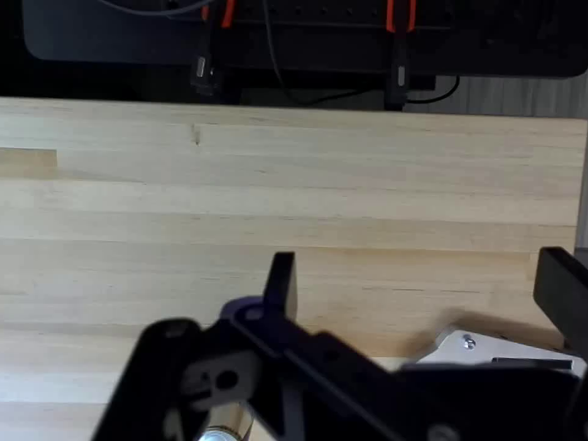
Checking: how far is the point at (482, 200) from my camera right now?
Approximately 49.7 centimetres
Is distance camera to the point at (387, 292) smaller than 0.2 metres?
No
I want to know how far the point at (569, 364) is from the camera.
Approximately 50.9 centimetres
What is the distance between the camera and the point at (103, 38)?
Approximately 50.8 centimetres
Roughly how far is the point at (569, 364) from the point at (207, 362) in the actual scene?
Approximately 54.6 centimetres
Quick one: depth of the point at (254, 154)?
Approximately 50.5 centimetres
